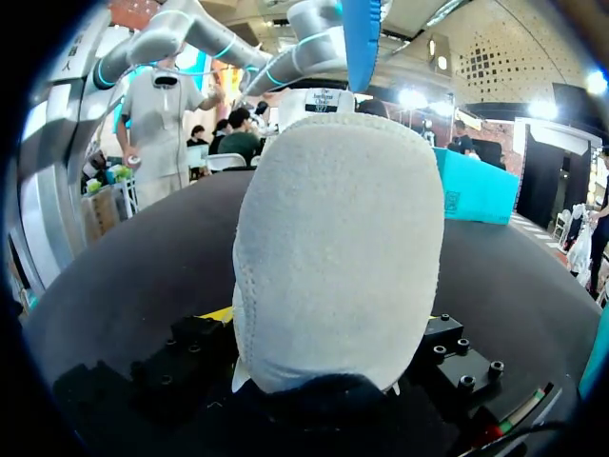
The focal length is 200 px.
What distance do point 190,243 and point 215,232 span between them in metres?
0.04

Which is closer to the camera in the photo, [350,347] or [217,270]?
[350,347]

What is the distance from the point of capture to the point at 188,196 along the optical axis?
0.42m

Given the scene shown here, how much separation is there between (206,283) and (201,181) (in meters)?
0.56

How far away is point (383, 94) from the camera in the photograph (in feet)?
15.70

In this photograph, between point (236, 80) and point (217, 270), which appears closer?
point (217, 270)

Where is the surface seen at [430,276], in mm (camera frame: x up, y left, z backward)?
(-14, -37, -58)

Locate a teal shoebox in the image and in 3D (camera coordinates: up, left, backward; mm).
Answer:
[477,185], at (106, -343, -322)

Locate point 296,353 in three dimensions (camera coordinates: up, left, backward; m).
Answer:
(-0.035, 0.006, -0.051)

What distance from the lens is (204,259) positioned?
0.636ft

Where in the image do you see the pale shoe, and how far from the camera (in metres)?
(338, 248), 0.052 metres

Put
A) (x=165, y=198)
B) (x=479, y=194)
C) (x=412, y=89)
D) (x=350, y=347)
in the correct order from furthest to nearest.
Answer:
(x=412, y=89)
(x=165, y=198)
(x=479, y=194)
(x=350, y=347)

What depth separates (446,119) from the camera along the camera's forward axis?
4159 millimetres

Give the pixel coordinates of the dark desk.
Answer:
[142,257]

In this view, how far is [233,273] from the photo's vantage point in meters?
0.18

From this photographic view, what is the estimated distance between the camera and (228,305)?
0.14 meters

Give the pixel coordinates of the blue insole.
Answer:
(360, 32)

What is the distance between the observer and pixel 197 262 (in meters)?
0.19

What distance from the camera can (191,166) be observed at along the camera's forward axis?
2.24 metres

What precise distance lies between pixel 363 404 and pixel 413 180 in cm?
6.7

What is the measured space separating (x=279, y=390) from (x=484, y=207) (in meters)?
0.51
